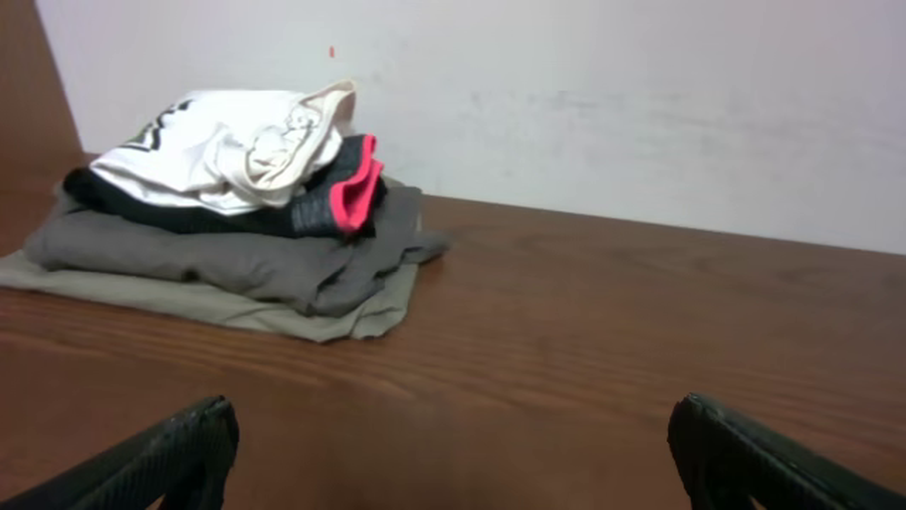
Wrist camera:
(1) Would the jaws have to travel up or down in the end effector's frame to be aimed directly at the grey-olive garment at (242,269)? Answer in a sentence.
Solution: To aim directly at the grey-olive garment at (242,269), the end effector must shift, in its own frame, down.
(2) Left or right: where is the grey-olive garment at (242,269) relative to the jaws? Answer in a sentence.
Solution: To grasp the grey-olive garment at (242,269), the jaws have to slide left.
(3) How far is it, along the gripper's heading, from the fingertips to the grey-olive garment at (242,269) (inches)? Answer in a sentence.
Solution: Along the tool axis, the grey-olive garment at (242,269) sits beyond the tool tip by 9.1 inches.
